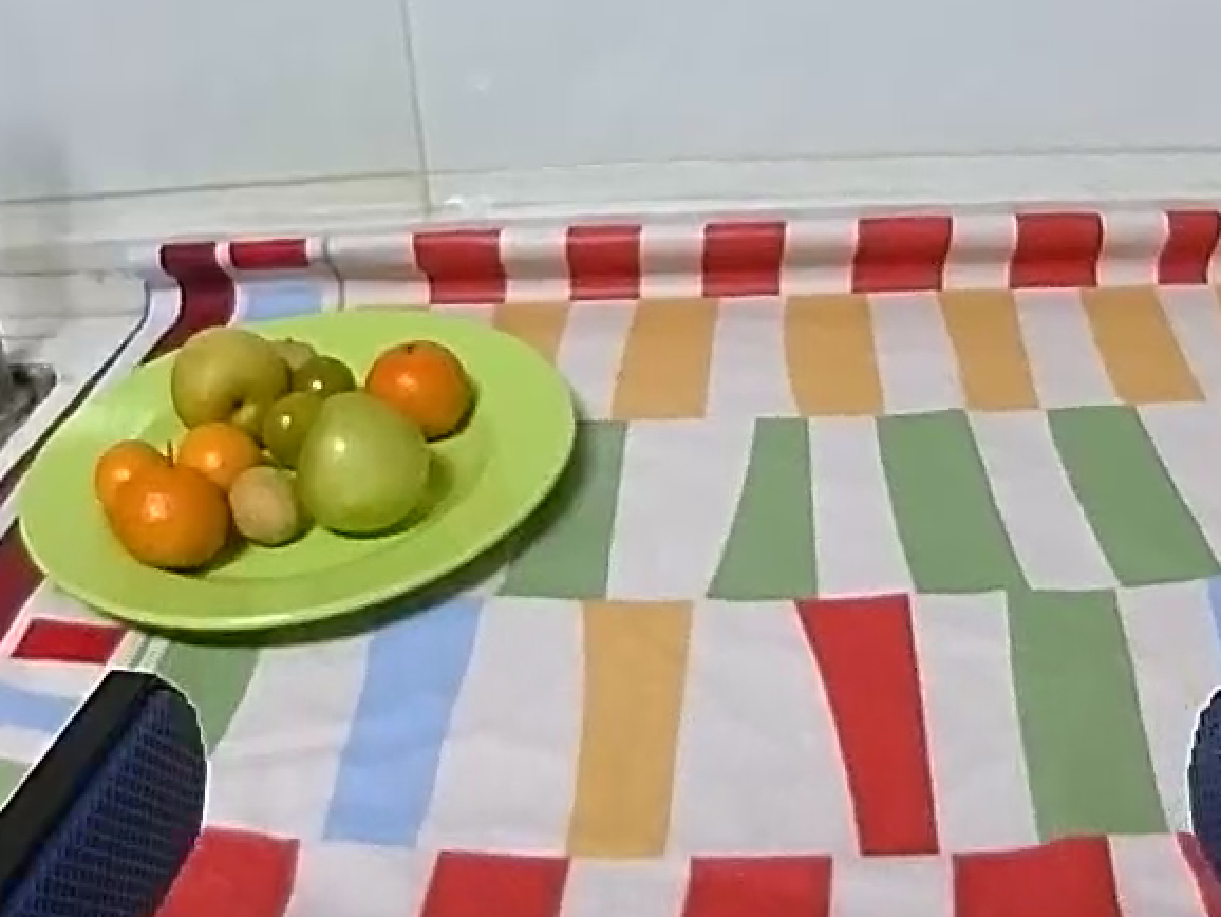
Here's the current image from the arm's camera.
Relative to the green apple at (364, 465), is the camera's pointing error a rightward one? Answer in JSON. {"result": "yes"}
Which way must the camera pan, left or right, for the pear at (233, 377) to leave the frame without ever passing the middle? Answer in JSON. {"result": "right"}
